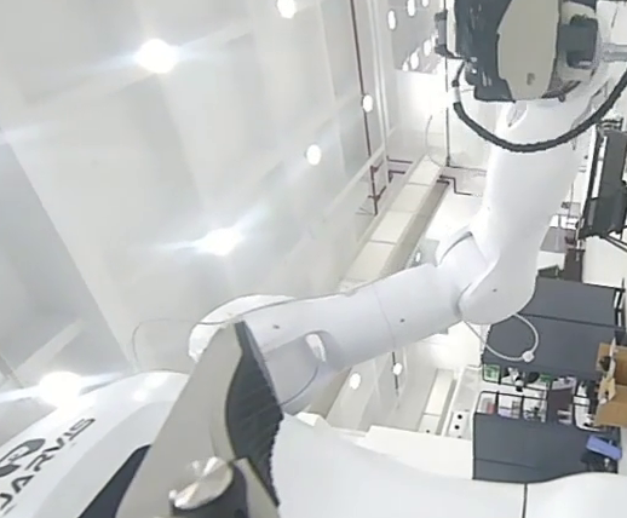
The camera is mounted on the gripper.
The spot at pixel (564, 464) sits 4.74 m from the camera.
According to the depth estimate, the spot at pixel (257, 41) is 6.28 m from the camera.
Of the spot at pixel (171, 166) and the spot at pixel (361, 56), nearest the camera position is the spot at pixel (171, 166).
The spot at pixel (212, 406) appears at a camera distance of 0.11 m.
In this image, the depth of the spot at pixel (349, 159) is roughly 7.44 m.
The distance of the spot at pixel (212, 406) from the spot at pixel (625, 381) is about 4.87 m.
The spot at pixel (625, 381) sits 4.06 m from the camera.
